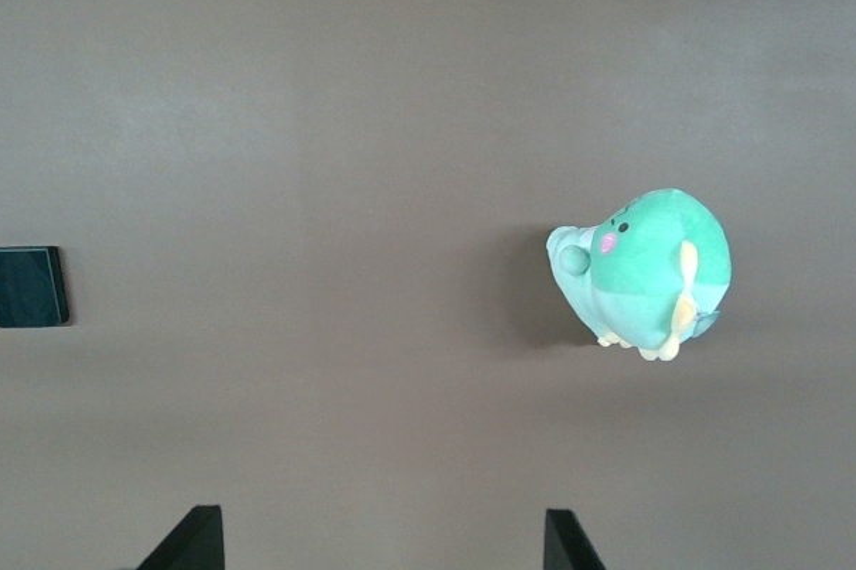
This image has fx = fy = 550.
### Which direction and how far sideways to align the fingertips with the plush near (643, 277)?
right by 17.6 cm

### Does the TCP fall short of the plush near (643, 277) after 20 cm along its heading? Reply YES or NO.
YES

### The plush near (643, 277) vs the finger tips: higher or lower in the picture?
higher

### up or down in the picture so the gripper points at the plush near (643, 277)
up

